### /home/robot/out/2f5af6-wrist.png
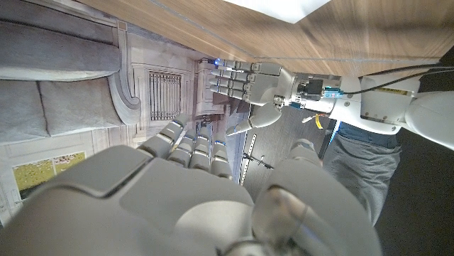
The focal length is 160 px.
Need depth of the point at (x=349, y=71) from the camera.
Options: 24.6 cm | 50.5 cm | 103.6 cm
50.5 cm
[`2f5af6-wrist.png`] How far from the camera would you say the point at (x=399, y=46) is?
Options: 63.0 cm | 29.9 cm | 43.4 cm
29.9 cm
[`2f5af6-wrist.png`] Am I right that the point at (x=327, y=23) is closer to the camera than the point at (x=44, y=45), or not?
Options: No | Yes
Yes
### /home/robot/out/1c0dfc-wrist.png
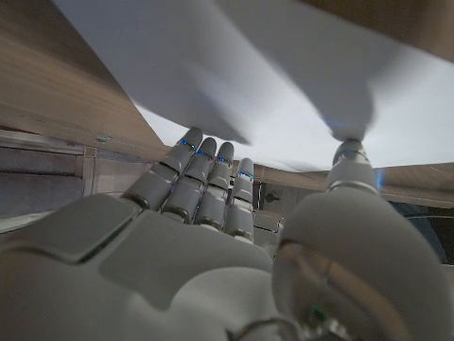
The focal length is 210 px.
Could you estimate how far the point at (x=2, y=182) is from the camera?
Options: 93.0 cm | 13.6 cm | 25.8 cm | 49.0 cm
49.0 cm
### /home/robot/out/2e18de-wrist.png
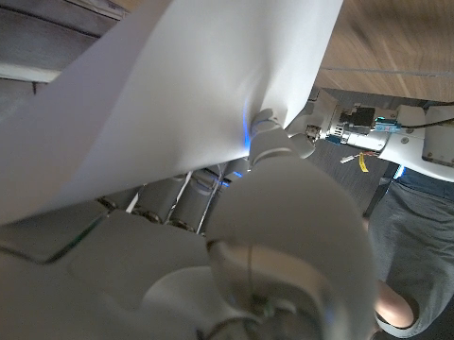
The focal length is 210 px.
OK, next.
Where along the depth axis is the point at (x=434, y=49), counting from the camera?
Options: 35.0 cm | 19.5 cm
35.0 cm
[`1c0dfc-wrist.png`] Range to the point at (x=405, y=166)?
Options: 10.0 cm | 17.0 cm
17.0 cm
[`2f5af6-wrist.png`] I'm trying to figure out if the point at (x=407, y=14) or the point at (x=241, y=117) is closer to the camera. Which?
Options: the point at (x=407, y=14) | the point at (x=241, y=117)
the point at (x=407, y=14)
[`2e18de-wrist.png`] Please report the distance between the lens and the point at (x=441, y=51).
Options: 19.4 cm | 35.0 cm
35.0 cm
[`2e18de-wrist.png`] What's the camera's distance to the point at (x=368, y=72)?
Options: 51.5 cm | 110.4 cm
51.5 cm
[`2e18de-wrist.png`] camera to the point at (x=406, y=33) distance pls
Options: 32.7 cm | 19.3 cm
32.7 cm
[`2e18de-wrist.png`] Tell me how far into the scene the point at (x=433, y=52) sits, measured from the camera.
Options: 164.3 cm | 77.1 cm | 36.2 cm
36.2 cm
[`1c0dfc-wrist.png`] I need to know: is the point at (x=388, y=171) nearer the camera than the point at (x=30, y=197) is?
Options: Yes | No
Yes
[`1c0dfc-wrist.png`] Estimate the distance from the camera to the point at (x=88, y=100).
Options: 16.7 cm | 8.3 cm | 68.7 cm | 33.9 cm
16.7 cm
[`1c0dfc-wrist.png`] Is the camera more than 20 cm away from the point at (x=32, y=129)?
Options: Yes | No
Yes
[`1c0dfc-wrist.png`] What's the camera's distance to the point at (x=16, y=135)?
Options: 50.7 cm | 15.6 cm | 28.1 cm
50.7 cm
